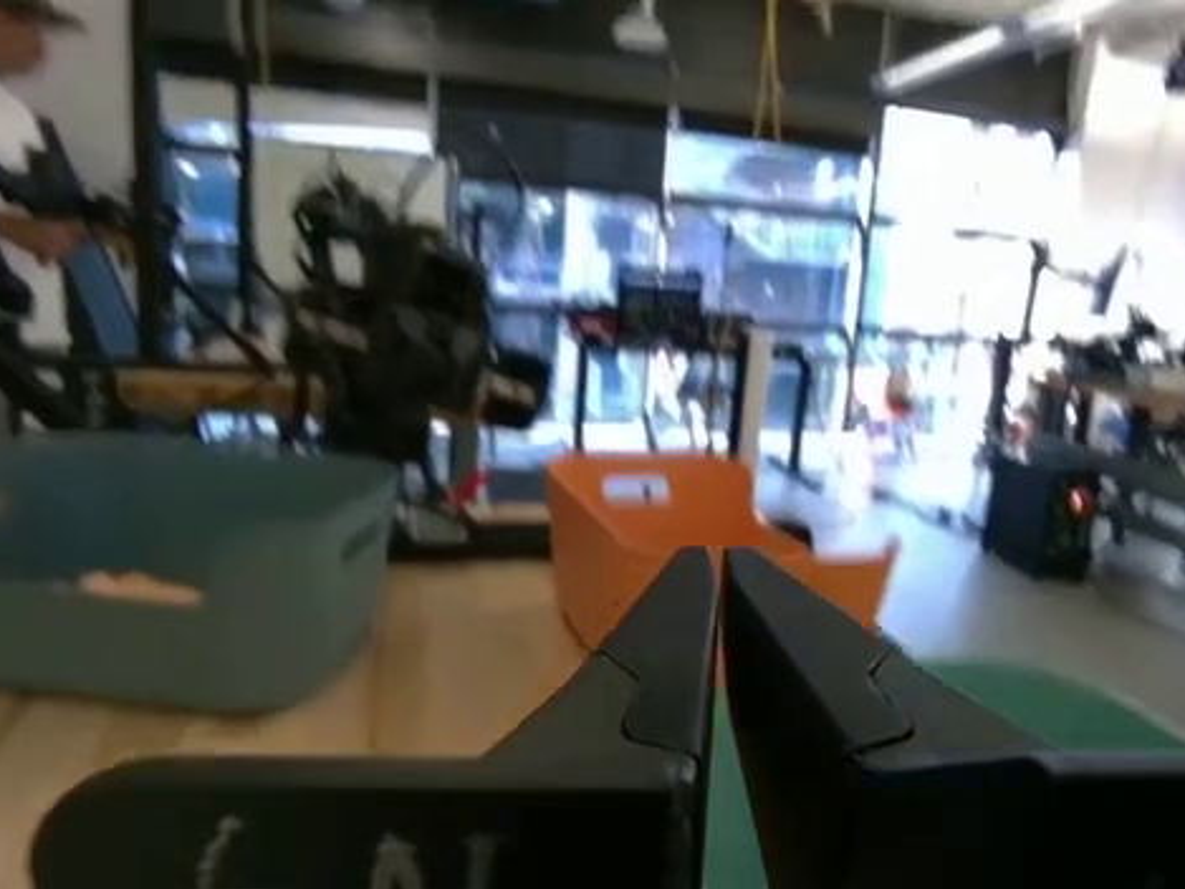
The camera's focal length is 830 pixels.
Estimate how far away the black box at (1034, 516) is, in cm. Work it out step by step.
Real size ~ 46.2 cm
Edges: (988, 512), (1094, 523)
Size in the image = sqrt((1094 - 988)**2 + (523 - 512)**2) = 107 px
Depth = focal length * real size / size in the image = 830 * 46.2 / 107 = 358.4 cm
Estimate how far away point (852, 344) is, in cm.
522.3
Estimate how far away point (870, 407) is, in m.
5.33
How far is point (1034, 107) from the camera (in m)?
4.91
